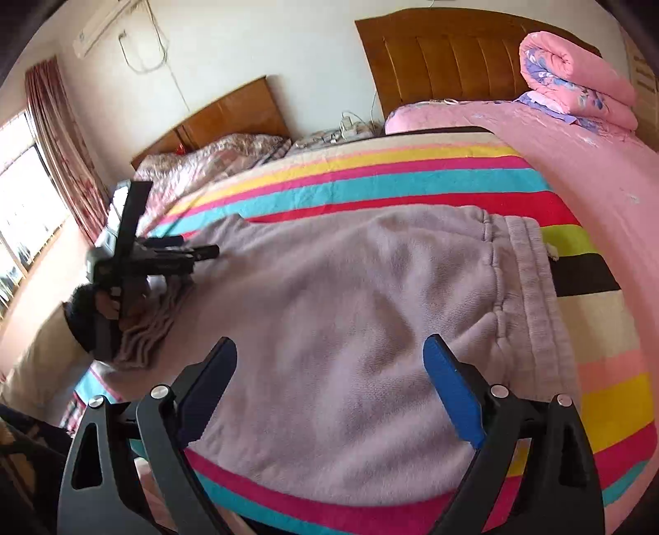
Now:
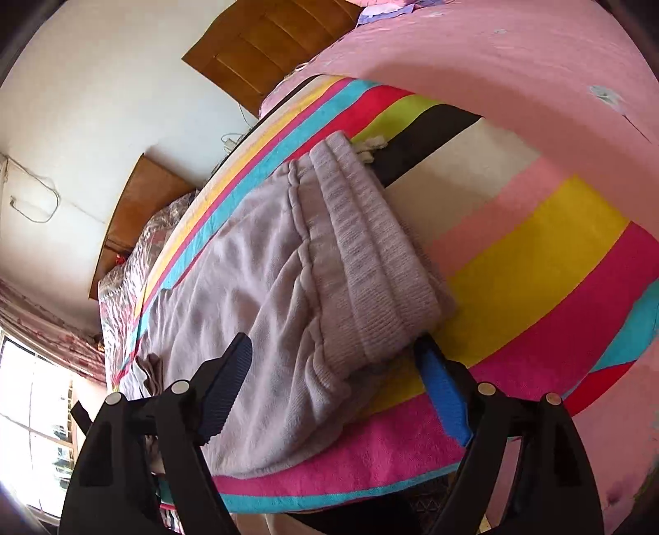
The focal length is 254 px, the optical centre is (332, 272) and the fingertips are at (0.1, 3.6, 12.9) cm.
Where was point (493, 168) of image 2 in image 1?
[613, 338]
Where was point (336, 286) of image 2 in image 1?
[526, 374]
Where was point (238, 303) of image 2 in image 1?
[384, 315]
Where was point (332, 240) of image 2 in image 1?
[526, 327]
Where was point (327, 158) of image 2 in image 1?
[526, 240]
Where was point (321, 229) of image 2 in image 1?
[516, 308]
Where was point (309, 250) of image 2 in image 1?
[507, 323]
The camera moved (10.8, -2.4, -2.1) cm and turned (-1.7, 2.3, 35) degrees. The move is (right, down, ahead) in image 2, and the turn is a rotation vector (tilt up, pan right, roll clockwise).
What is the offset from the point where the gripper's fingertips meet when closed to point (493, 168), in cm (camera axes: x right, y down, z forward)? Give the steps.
Match in image 1: (613, 338)
Lens distortion: too large to triangulate
Depth: about 12.4 cm
Right of the camera: about 9.9 cm
Down from the camera: about -6.4 cm
Offset = (right, down, depth) - fingertips = (9.9, -6.4, 12.4) - (0.1, 3.6, 12.9) = (9.8, -10.0, -0.5) cm
Between the fingers? no
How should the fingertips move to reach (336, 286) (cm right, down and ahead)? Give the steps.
Match in image 1: (526, 374)
Lens distortion: too large to triangulate
Depth: about 12.4 cm
Right of the camera = (x - centre x) * depth / focal length = (336 - 332) * 12.4 / 254 = 0.2 cm
Down from the camera = (y - centre y) * depth / focal length = (286 - 272) * 12.4 / 254 = 0.7 cm
Offset = (right, down, depth) - fingertips = (0.2, 0.7, 12.4) - (0.1, 3.6, 12.9) = (0.1, -2.9, -0.5) cm
Between the fingers? no
